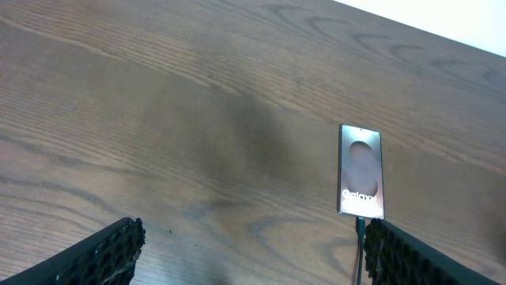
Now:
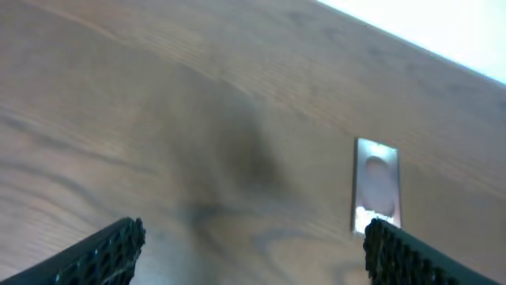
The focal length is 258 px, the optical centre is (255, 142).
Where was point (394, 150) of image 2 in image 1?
[377, 133]
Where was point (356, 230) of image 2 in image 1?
[342, 211]
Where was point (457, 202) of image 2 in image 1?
[438, 176]
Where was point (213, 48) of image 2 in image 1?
[199, 53]
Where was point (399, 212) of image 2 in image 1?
[382, 191]
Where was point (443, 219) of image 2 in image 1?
[424, 193]
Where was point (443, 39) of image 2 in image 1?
[426, 15]
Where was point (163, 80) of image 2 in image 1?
[156, 90]
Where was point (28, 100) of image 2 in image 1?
[39, 124]
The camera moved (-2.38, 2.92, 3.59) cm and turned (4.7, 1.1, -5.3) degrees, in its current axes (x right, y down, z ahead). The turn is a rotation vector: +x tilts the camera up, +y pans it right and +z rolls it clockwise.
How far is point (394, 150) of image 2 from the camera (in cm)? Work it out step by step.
Match in image 1: (377, 133)
Lens distortion: small
With the camera's turn undone = (377, 133) rotated by (-4.7, -1.1, 5.3) degrees = (371, 165)
Shift in x = 371 - 394 = -23 px
Pixels from centre = 371 - 255 = 116 px
Depth = (focal length * move right - pixels from centre * move ahead) / shift = (258 * (-2.38) - 116 * 3.59) / (-23) = (-614.04 - 416.44) / (-23) = -1030.48 / (-23) = 44.8 cm
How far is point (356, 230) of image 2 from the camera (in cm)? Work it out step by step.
Match in image 1: (342, 211)
Lens distortion: small
With the camera's turn undone = (342, 211) rotated by (-4.7, -1.1, 5.3) degrees = (331, 241)
Shift in x = 331 - 356 = -25 px
Pixels from centre = 331 - 255 = 76 px
Depth = (focal length * move right - pixels from centre * move ahead) / shift = (258 * (-2.38) - 76 * 3.59) / (-25) = (-614.04 - 272.84) / (-25) = -886.88 / (-25) = 35.5 cm
